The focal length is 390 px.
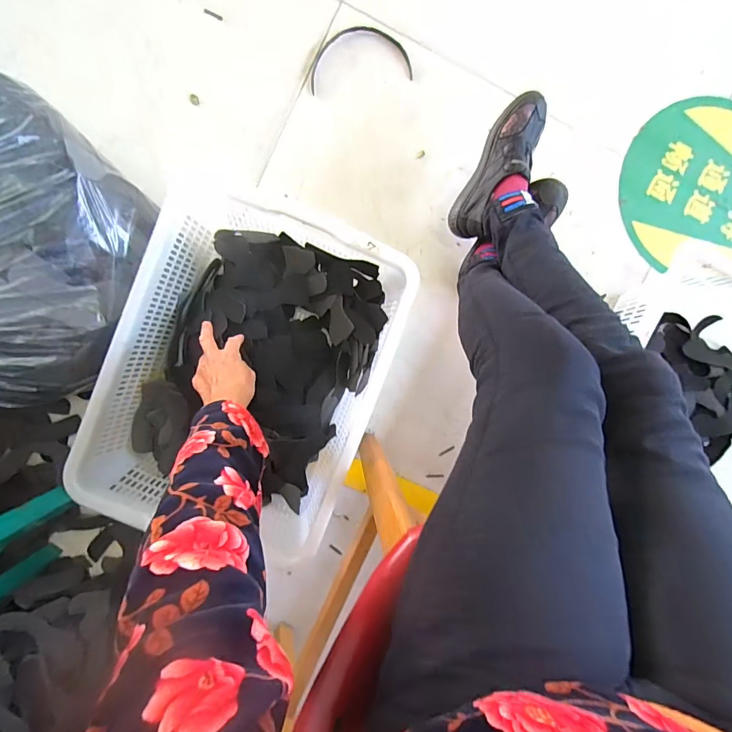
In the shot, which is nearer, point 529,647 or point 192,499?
point 529,647

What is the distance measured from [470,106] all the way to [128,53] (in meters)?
0.643

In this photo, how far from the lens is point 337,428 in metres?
0.749

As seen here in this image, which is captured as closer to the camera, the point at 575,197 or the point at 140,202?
the point at 140,202

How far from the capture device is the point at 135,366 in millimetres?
648

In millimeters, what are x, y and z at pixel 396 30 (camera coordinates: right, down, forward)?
(57, -643, 754)

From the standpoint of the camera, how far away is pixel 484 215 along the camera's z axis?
2.099 ft

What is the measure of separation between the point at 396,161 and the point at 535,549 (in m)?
0.716

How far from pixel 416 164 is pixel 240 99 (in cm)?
35.2

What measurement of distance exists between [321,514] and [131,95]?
0.820 meters

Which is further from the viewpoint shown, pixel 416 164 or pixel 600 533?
pixel 416 164

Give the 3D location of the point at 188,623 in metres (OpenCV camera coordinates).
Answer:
(-0.107, 0.155, 0.238)

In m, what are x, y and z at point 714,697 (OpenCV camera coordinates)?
(0.249, 0.237, 0.282)

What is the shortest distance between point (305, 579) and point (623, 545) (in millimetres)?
639

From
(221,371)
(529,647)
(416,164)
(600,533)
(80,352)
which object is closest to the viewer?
(529,647)

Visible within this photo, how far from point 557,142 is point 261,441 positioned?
0.822 m

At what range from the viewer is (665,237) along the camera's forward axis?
75.9 cm

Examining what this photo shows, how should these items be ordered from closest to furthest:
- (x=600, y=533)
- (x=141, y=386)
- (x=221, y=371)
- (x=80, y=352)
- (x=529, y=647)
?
(x=529, y=647), (x=600, y=533), (x=221, y=371), (x=80, y=352), (x=141, y=386)

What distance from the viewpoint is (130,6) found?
28.74 inches

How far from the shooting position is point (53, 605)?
0.724 metres

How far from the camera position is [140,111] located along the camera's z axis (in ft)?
2.370

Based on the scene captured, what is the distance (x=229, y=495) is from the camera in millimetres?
347

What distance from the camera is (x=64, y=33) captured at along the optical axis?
0.720 meters
